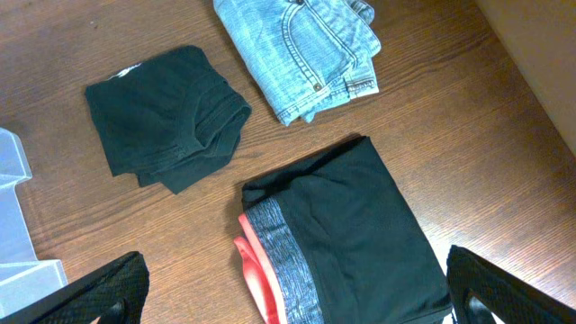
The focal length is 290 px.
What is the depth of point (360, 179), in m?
0.348
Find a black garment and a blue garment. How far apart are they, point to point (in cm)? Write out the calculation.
Black garment: at (171, 113), depth ≈ 33.4 cm
Blue garment: at (307, 41), depth ≈ 35.0 cm
Offset in the image plane ≈ 18.0 cm
Depth offset = 35.0 - 33.4 = 1.6 cm
Total distance = √(offset in the image plane² + depth offset²) = √(18.0² + 1.6²) = 18.1 cm
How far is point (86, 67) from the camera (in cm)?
37.4
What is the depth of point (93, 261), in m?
0.334
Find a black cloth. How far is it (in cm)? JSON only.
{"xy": [379, 277], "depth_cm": 32.3}
